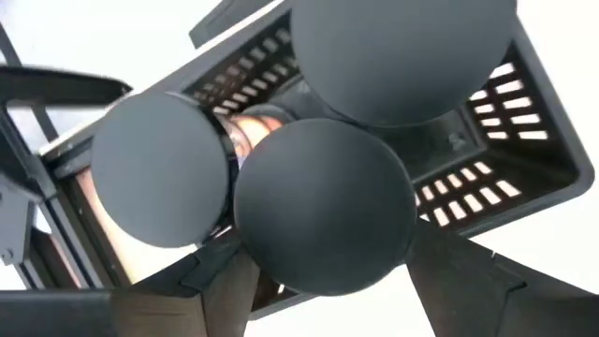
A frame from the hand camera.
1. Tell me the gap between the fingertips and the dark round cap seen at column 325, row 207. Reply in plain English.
Straight-line range from the fingertips to the dark round cap seen at column 325, row 207: 1.3 in.
